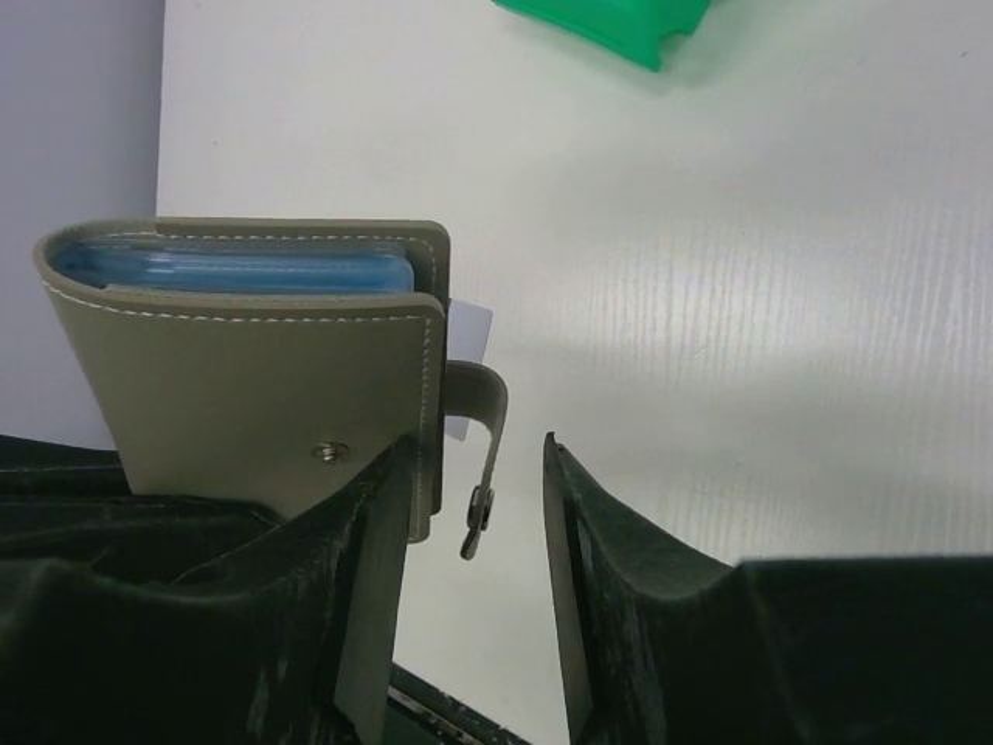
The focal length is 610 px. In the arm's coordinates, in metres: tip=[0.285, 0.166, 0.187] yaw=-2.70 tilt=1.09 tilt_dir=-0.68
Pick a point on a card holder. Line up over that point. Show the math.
Card holder: at (256, 395)
Going straight down, the gripper lands at: (728, 431)
Gap right in the image ≈ -0.021 m
Gap up in the image ≈ 0.016 m
Image right, in the arm's axes = (cos(yaw), sin(yaw)) = (cos(-2.70), sin(-2.70)) = (-0.904, -0.427)
Image up, in the arm's axes = (-sin(yaw), cos(yaw)) = (0.427, -0.904)
Move = gap right × image right + gap up × image up = -0.021 × (-0.904, -0.427) + 0.016 × (0.427, -0.904) = (0.026, -0.005) m
Goal = tip + move = (0.285, 0.166) + (0.026, -0.005) = (0.311, 0.161) m
Distance to move = √(0.026² + (-0.005)²) = 0.026 m
Already lined up (within 0.02 m)? 0.026 ≥ 0.02, so no
